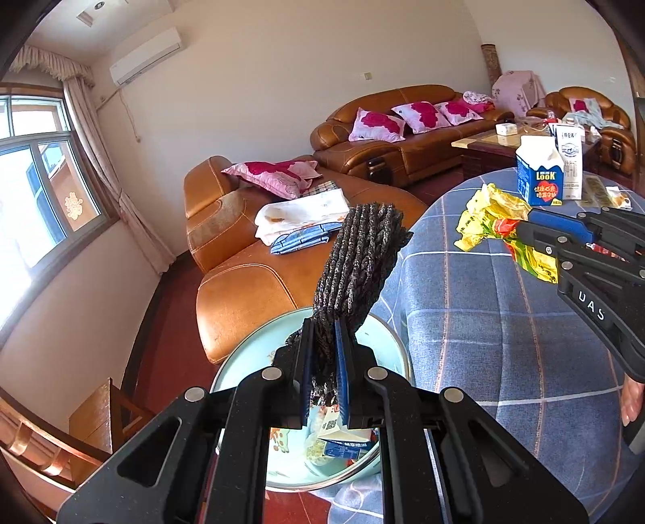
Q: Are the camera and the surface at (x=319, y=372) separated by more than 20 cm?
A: Nope
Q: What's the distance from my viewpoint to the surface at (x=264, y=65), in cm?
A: 187.2 cm
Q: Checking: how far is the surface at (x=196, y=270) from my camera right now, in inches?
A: 86.5 in
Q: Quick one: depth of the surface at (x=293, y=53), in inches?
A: 74.4 in
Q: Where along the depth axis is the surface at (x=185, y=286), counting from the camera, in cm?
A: 201.4 cm
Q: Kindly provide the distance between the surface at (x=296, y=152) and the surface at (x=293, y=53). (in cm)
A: 116.1 cm
